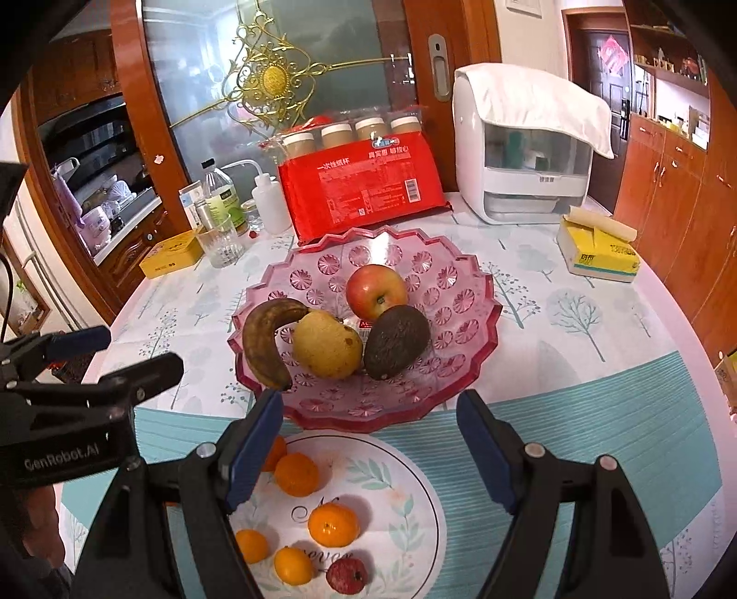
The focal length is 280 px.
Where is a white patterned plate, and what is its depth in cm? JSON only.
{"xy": [400, 545], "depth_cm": 17.2}
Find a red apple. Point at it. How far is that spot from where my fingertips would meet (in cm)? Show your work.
Where the fingertips would meet: pixel (371, 394), depth ≈ 12.9 cm
Red apple: pixel (374, 288), depth ≈ 30.2 cm
Forward = object depth - fingertip depth = 30.2 - 12.9 = 17.3 cm
Right of the fingertips ≈ 0.4 cm
Down from the fingertips ≈ -6.8 cm
Distance = √(forward² + right² + down²) = √(17.3² + 0.4² + (-6.8)²) = 18.6 cm
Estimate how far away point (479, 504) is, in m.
0.18
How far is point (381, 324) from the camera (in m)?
0.27
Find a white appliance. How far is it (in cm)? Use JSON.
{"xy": [548, 140], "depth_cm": 33.4}
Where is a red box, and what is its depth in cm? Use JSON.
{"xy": [359, 184], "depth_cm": 43.7}
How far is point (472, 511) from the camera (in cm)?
18.2
